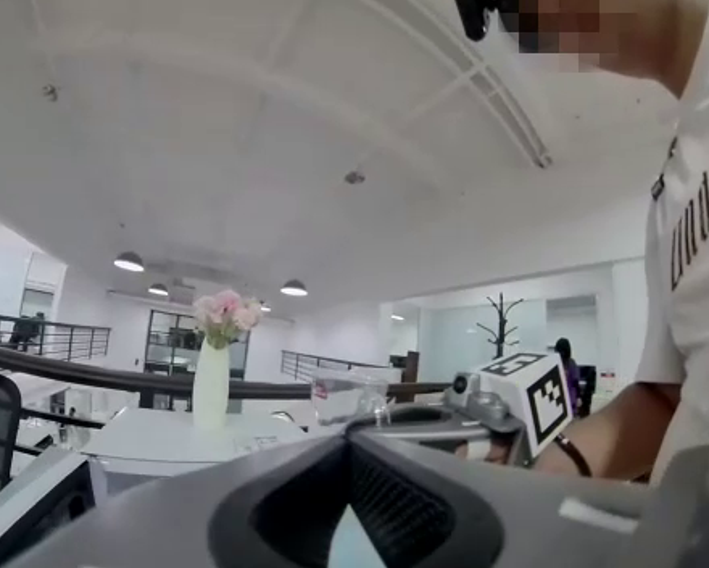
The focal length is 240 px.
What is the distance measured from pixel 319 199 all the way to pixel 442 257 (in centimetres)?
209.2

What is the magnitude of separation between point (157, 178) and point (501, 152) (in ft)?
15.973

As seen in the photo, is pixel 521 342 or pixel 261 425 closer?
pixel 261 425

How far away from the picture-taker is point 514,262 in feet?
8.537

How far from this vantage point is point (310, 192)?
146.54 inches

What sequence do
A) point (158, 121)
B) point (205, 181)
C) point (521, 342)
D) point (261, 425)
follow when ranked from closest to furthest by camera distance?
point (261, 425) → point (158, 121) → point (205, 181) → point (521, 342)

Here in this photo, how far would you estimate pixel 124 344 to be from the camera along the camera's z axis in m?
4.856

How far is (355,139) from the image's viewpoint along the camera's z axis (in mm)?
2782

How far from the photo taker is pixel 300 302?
21.759 ft

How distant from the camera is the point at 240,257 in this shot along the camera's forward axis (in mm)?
5606

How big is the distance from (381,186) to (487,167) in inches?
58.63

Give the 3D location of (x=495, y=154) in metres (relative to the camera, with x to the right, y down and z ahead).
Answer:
(1.745, -1.647, 2.696)

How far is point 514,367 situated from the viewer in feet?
0.704

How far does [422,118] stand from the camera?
242.2cm

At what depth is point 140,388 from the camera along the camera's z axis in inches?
26.65

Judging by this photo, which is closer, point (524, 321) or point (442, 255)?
point (442, 255)

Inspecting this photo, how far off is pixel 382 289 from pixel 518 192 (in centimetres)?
250.7

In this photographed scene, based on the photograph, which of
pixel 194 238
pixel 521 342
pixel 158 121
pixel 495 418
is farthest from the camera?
pixel 194 238

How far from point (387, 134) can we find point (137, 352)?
755.8cm

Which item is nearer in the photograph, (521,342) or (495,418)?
(495,418)

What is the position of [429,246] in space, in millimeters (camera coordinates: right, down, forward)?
(1132, -585, 3639)

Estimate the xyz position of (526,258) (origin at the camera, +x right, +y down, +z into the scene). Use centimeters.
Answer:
(195.8, -33.0, 250.8)

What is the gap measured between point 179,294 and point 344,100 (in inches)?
245.68
